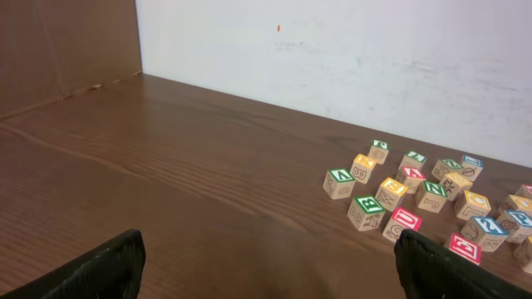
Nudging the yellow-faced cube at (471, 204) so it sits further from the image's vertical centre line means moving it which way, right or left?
right

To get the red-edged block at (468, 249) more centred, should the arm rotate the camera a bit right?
yes

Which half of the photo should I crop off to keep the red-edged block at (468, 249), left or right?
left

